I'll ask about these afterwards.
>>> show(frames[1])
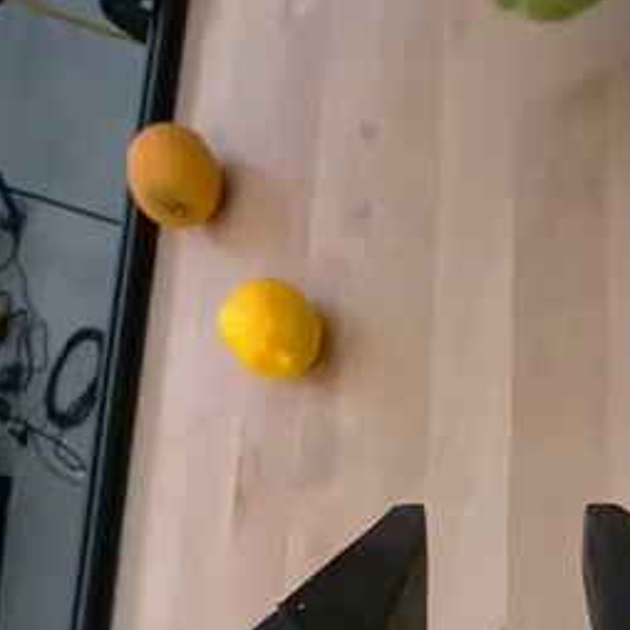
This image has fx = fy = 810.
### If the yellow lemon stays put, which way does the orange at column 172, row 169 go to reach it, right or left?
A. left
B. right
B

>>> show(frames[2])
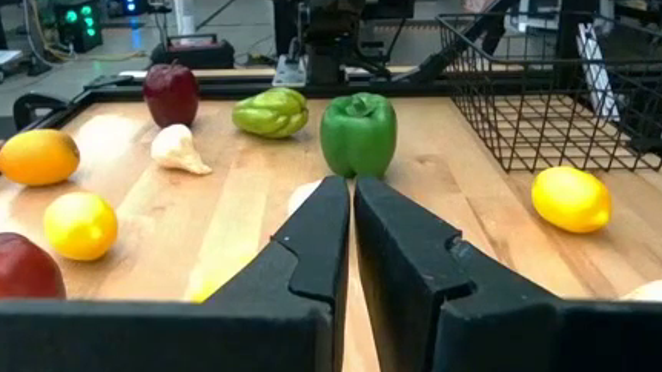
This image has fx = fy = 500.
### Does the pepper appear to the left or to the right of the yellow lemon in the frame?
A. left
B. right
B

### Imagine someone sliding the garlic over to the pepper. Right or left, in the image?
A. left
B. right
B

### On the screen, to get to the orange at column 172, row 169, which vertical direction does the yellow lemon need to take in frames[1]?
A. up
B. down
A

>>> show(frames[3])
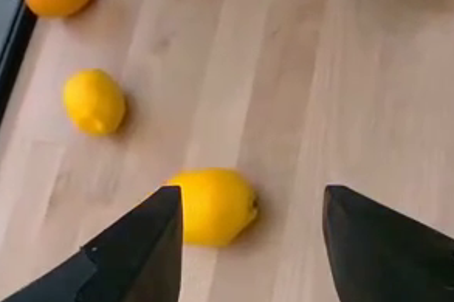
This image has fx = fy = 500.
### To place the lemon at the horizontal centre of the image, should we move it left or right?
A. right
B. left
A

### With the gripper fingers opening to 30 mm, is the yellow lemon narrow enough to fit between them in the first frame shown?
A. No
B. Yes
A

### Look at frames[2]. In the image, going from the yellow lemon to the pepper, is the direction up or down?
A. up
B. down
A

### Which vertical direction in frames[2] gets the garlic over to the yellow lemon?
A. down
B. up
A

